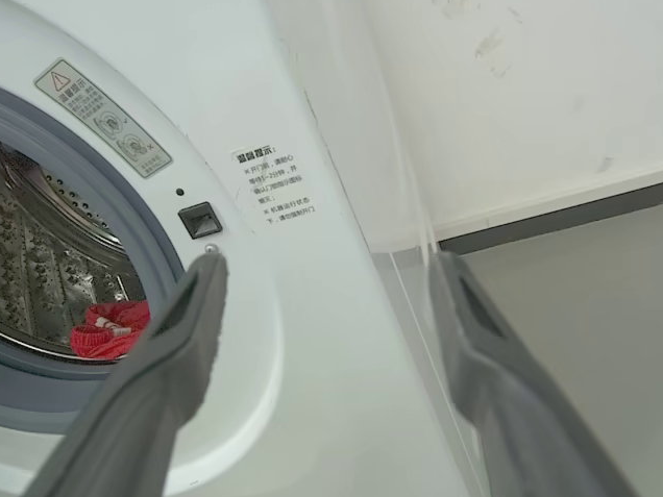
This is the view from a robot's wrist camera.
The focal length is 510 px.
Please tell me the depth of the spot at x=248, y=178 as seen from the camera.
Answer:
28.8 cm
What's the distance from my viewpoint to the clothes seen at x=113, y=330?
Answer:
56.2 cm
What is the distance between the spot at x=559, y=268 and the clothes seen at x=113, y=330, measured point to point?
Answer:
71.0 cm
